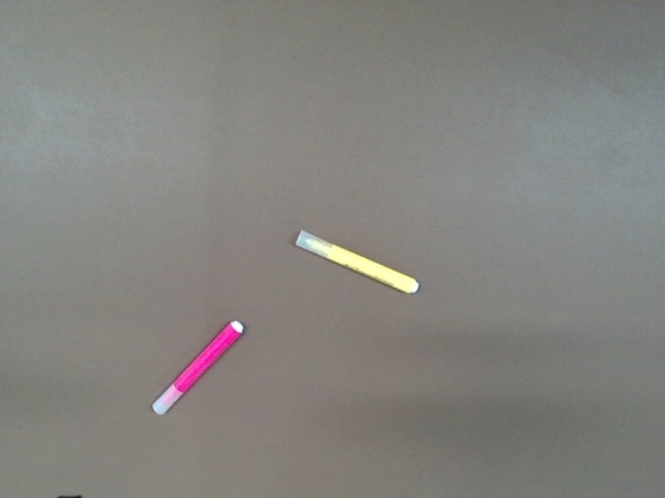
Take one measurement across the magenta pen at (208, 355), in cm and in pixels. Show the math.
Physical size ≈ 13.8 cm
Edge pixels: (155, 411), (241, 323)
Size in the image = √((241 − 155)² + (411 − 323)²) = 123 px
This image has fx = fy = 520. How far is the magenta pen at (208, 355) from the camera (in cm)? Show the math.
Depth = focal length × physical size / size in the image = 520 × 13.8 / 123 = 58.3 cm
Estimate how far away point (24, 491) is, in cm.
59.1
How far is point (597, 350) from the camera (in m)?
0.550
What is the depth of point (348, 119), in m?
0.501
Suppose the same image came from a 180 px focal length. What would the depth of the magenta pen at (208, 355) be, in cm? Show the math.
Depth = focal length × physical size / size in the image = 180 × 13.8 / 123 = 20.2 cm
